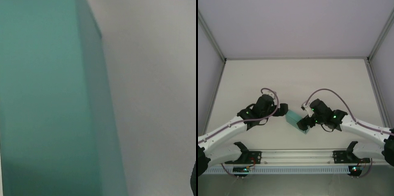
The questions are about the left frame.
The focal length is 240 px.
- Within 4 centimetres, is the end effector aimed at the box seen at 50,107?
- Yes.
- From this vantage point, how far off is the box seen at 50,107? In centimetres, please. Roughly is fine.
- I'd estimate 9 centimetres.
